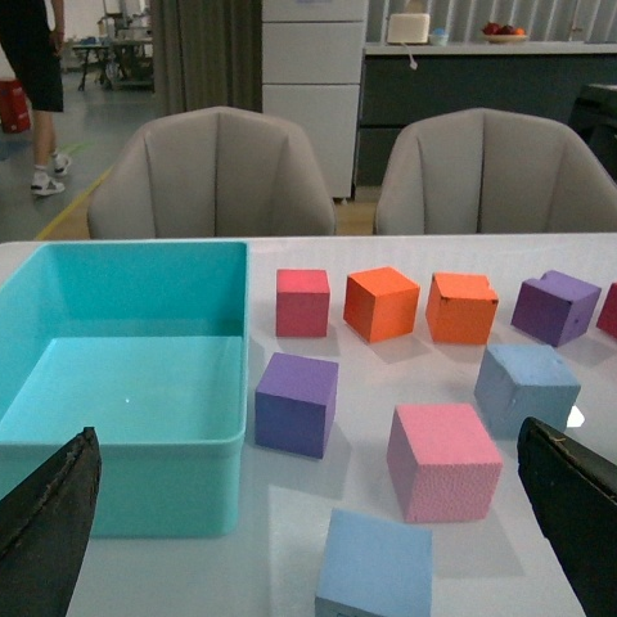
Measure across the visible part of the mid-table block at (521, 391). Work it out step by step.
Physical span ≈ 8.8 cm
Endpoints: (474, 391), (579, 391)
Apparent span = 579 − 474 = 105 px
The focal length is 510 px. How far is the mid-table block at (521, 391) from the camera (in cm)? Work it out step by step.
Distance from the camera = focal length × physical span / apparent span = 510 × 8.8 / 105 = 42.7 cm
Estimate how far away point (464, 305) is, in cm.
55.1
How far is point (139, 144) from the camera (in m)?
1.030
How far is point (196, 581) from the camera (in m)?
0.340
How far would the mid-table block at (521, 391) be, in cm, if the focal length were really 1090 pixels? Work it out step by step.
Distance from the camera = focal length × physical span / apparent span = 1090 × 8.8 / 105 = 91.4 cm
